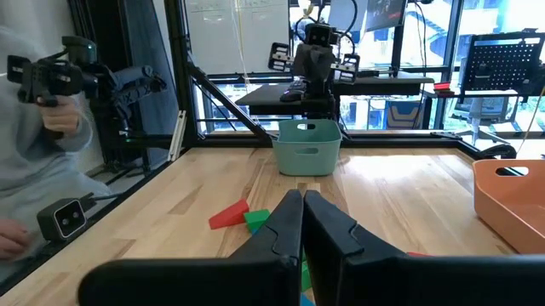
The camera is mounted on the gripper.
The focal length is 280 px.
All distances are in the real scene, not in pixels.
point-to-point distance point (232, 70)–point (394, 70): 250 cm.
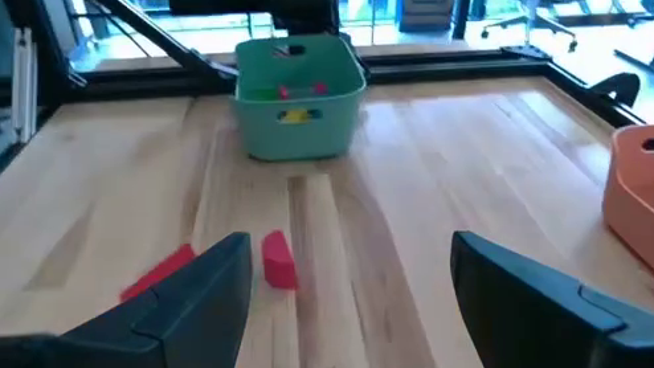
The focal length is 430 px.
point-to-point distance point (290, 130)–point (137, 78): 33 cm.
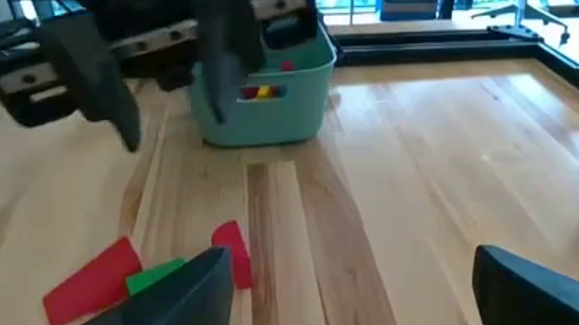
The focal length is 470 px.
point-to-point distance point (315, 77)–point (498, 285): 35 cm.
